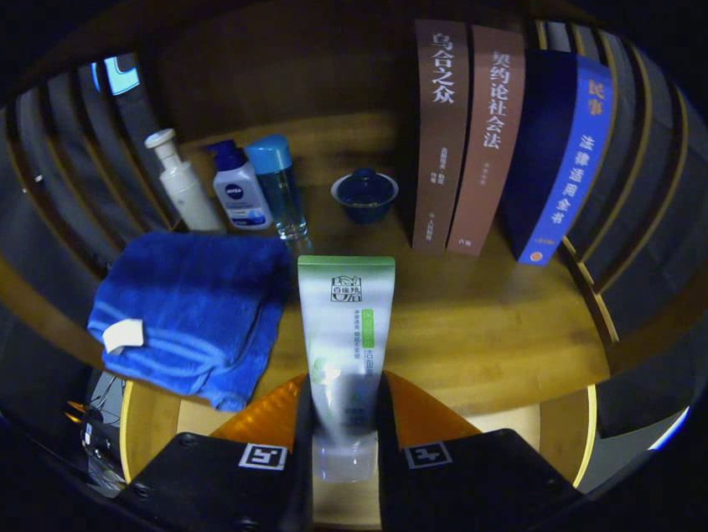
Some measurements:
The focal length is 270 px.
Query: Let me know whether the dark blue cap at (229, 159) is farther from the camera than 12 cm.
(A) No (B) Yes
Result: B
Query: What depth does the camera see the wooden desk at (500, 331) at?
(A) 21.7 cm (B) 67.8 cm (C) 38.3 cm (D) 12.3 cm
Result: A
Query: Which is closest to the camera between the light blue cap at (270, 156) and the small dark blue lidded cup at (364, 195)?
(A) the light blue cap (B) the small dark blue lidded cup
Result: A
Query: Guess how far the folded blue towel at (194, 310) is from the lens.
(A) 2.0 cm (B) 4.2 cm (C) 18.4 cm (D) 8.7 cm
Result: C
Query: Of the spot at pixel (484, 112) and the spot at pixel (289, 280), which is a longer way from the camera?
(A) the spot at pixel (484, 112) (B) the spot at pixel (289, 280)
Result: B
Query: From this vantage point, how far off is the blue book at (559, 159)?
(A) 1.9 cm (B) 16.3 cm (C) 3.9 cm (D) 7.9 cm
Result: B
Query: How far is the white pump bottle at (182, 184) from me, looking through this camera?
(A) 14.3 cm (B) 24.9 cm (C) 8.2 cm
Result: B
